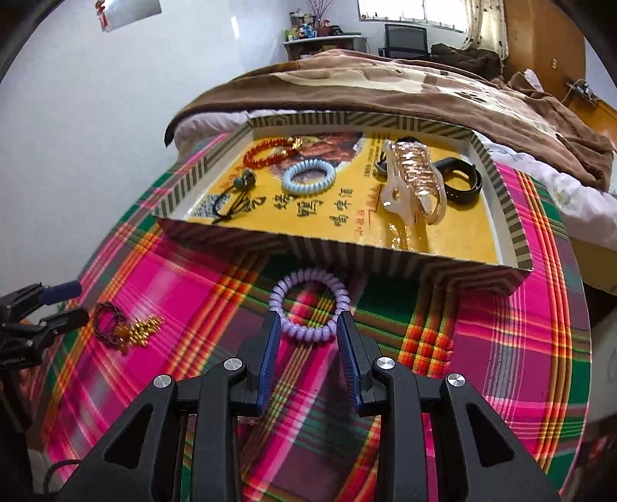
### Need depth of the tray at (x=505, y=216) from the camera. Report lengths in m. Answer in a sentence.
The distance from the camera to the tray at (x=505, y=216) is 0.147 metres.

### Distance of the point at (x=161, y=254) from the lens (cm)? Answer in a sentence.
The point at (x=161, y=254) appears at a camera distance of 21.0 centimetres.

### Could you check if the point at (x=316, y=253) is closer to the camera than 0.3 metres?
Yes.

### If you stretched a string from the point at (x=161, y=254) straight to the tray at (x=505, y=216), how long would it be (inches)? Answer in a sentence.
The point at (x=161, y=254) and the tray at (x=505, y=216) are 12.8 inches apart.

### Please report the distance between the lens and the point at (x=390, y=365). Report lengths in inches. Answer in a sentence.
Relative to the camera, the point at (x=390, y=365) sits at a depth of 3.0 inches.

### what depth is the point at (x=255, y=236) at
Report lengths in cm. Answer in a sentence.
In this image, the depth of the point at (x=255, y=236) is roughly 16.2 centimetres.

